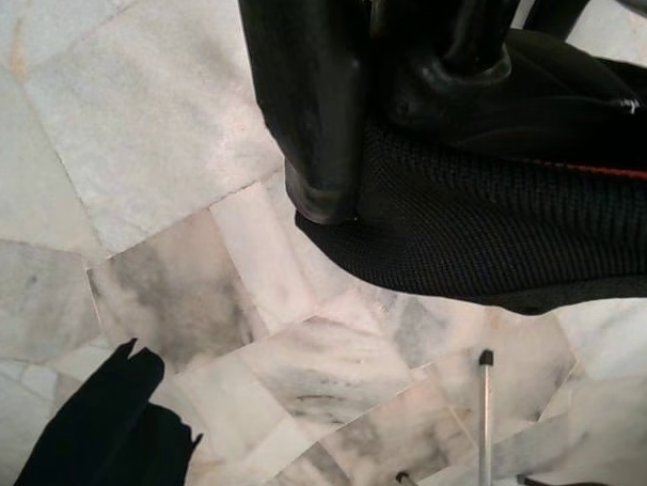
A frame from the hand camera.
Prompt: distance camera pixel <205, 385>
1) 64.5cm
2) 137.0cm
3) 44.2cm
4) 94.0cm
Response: 4

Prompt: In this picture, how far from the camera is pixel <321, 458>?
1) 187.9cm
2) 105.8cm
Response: 2

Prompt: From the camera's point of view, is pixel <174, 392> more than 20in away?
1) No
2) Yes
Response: 2

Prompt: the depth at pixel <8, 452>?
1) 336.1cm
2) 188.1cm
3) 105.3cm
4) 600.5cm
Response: 3

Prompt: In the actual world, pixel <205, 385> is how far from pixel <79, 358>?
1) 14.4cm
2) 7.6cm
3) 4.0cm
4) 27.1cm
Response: 4

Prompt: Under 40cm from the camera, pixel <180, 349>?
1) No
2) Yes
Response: 1

